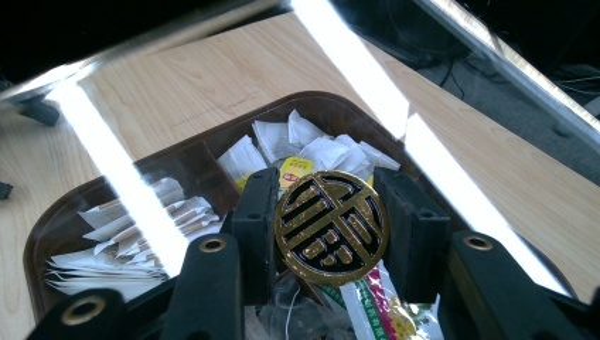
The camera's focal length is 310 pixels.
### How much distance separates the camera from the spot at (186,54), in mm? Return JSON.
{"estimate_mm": 425}

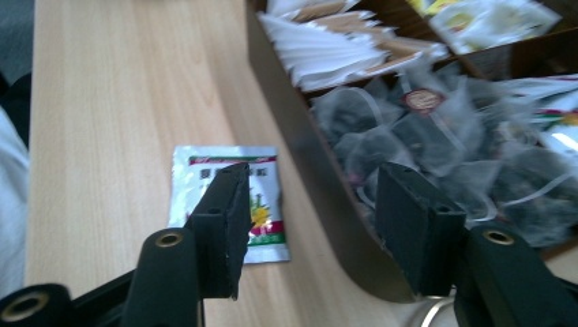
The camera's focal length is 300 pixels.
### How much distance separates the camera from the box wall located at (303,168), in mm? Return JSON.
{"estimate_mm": 192}

